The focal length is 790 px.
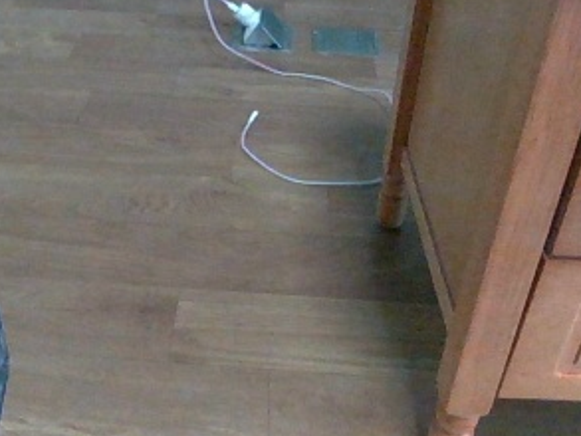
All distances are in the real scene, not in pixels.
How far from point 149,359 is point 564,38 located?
530mm

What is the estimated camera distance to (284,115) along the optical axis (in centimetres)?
123.3

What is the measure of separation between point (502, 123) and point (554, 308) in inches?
5.75

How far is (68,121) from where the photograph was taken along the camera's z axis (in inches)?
46.27

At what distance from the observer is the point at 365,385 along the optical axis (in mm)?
805

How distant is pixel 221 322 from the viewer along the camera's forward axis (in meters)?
0.864

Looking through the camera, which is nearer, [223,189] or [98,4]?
[223,189]

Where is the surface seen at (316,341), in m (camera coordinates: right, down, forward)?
(0.026, 0.131, 0.849)

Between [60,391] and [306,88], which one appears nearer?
[60,391]

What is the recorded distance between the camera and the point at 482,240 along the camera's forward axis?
56.7 cm

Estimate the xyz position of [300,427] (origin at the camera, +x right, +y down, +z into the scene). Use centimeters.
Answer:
(0.8, 19.7, 75.8)

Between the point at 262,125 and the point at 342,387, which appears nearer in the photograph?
the point at 342,387

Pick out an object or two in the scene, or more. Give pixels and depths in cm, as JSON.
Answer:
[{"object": "nightstand", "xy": [500, 88], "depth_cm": 55.2}]

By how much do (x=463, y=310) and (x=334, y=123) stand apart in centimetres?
65.1

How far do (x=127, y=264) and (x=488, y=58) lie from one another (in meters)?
0.512

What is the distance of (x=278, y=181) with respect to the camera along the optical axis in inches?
42.84

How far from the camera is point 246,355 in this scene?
82.7 cm

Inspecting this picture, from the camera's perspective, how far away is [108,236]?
37.97 inches
